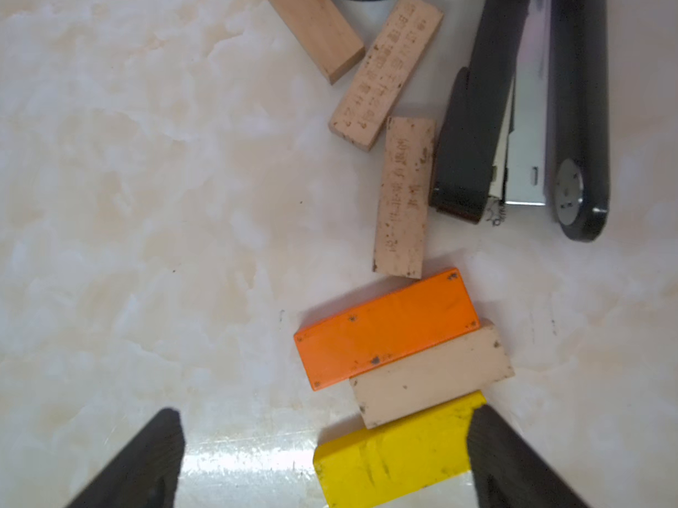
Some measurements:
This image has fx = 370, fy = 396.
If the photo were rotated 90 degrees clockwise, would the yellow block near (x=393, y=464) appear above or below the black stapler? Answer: above
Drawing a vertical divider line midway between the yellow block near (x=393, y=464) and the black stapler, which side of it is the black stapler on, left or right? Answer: right
